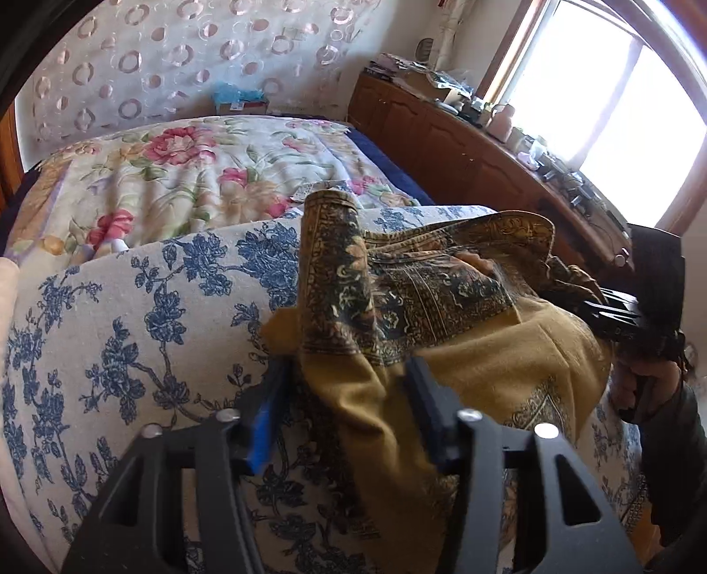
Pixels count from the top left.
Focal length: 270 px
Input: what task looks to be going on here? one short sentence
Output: Someone seems to be handling or folding a piece of clothing on a bed using hand-held grippers.
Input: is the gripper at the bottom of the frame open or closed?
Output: Open, jaws apart
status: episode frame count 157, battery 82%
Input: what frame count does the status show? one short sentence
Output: The status shows a frame count of 157 frames.
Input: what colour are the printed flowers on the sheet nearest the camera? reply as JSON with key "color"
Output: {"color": "blue"}
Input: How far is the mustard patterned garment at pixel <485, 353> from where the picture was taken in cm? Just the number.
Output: 12.6
